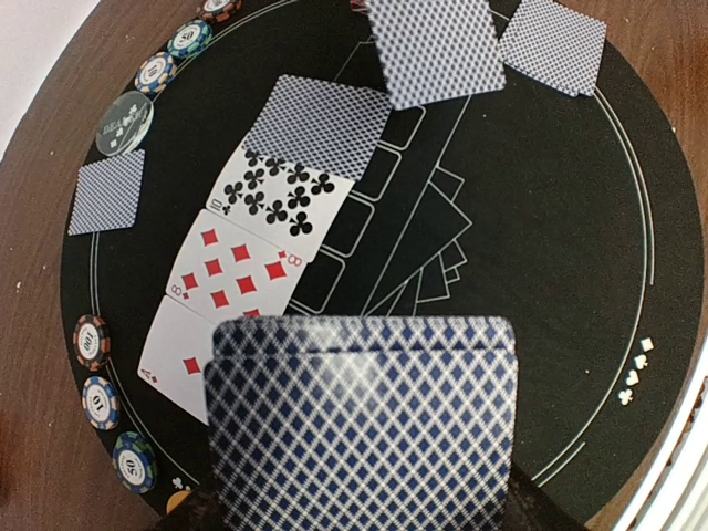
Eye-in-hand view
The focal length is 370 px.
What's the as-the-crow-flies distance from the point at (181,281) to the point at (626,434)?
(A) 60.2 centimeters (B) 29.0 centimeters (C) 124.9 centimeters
(B) 29.0 centimeters
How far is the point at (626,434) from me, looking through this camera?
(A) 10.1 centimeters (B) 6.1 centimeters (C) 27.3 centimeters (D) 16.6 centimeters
(D) 16.6 centimeters
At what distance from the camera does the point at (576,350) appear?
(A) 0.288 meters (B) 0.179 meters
(B) 0.179 meters
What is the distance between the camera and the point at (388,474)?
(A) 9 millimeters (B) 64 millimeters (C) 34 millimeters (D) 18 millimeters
(B) 64 millimeters
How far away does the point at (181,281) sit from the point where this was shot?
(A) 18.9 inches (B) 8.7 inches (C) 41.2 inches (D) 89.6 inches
(B) 8.7 inches
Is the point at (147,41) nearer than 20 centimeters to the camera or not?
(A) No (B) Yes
(A) No
